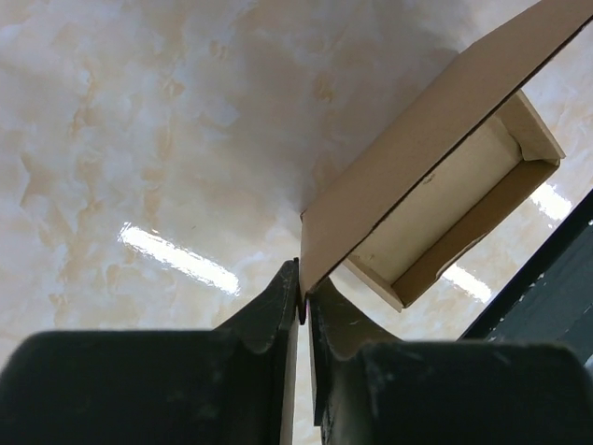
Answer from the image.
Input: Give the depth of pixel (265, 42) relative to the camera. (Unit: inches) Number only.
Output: 7.2
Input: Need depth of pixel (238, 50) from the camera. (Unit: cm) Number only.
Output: 18.2
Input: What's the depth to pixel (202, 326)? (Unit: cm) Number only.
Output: 23.8
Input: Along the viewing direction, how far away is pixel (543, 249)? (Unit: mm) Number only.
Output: 277
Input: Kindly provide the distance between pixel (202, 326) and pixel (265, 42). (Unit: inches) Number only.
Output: 6.8
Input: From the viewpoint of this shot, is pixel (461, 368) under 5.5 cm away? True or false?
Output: true
